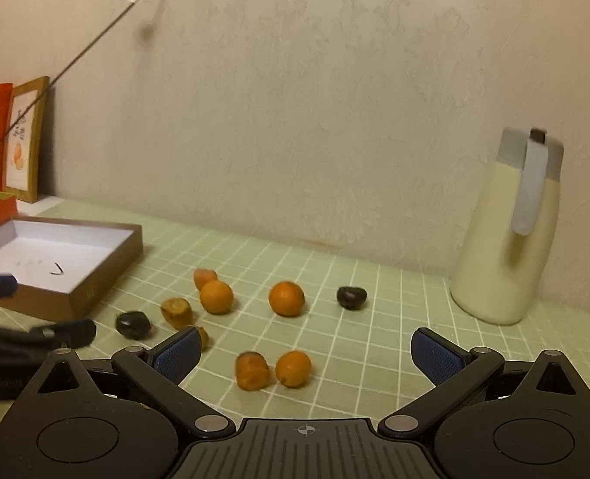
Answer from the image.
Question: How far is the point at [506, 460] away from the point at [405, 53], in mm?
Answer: about 534 millimeters

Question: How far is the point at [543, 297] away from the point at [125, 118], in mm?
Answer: about 930 millimeters

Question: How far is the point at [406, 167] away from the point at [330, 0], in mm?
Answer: about 314 millimeters

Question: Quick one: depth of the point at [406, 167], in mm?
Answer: about 495 millimeters

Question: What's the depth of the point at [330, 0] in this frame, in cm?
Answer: about 43.0 centimeters

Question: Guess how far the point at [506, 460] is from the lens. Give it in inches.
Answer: about 1.5 inches

